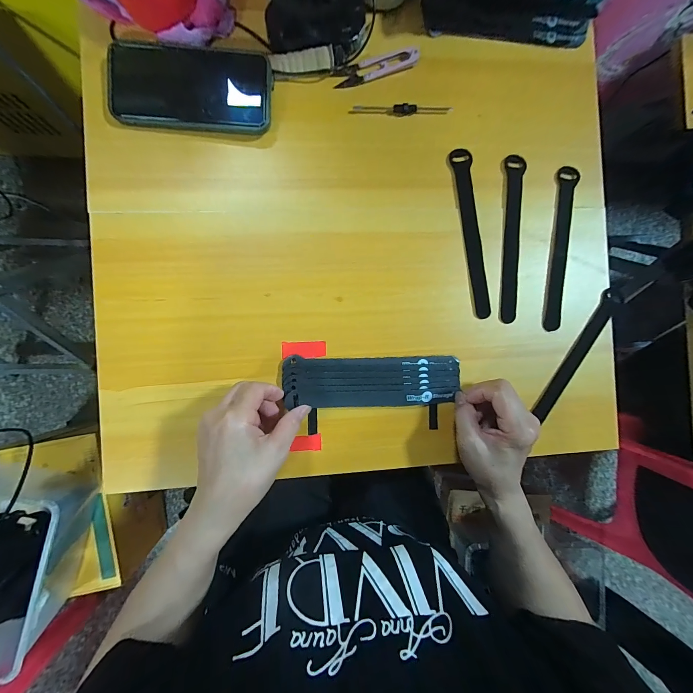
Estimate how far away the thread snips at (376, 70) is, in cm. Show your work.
Edge pixels: (333, 75), (419, 51)
Actual size: about 10.0 cm
Apparent size = sqrt((419 - 333)^2 + (75 - 51)^2) = 89 px
Focal length: about 300 px
Depth = focal length * actual size / apparent size = 300 * 10.0 / 89 = 33.7 cm
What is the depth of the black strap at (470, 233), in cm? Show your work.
Edge pixels: (458, 149), (479, 319)
Actual size: about 19.9 cm
Apparent size = sqrt((479 - 458)^2 + (319 - 149)^2) = 171 px
Depth = focal length * actual size / apparent size = 300 * 19.9 / 171 = 34.9 cm
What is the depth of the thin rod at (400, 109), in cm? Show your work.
Edge pixels: (349, 110), (452, 110)
Actual size: about 11.6 cm
Apparent size = 452 - 349 = 103 px
Depth = focal length * actual size / apparent size = 300 * 11.6 / 103 = 33.8 cm
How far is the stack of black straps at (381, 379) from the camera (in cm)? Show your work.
Edge pixels: (281, 382), (459, 382)
Actual size: about 20.0 cm
Apparent size = 459 - 281 = 178 px
Depth = focal length * actual size / apparent size = 300 * 20.0 / 178 = 33.7 cm
